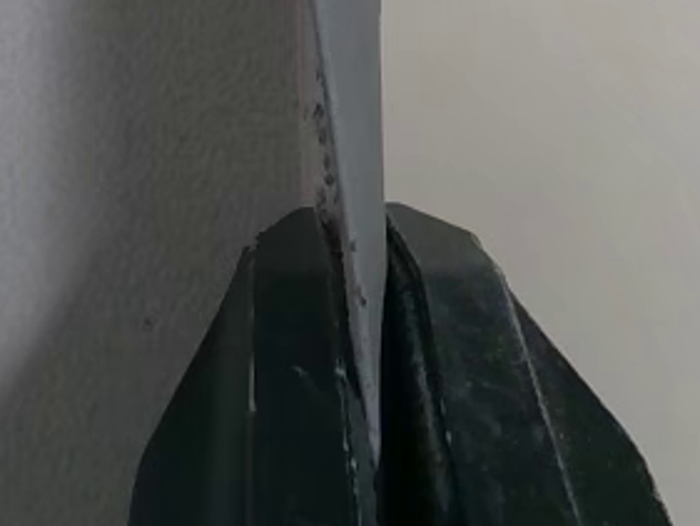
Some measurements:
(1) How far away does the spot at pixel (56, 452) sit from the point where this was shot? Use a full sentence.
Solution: The distance between the lens and the spot at pixel (56, 452) is 94 millimeters.
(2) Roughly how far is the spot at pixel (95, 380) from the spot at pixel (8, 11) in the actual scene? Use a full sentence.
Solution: The Euclidean distance from the spot at pixel (95, 380) to the spot at pixel (8, 11) measures 43 millimeters.
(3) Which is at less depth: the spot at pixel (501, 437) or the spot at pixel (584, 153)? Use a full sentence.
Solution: The spot at pixel (501, 437) and the spot at pixel (584, 153) differ in depth, and the closer of them is the spot at pixel (501, 437).
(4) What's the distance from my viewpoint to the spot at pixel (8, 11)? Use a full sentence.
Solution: The image puts the spot at pixel (8, 11) at a depth of 105 millimeters.
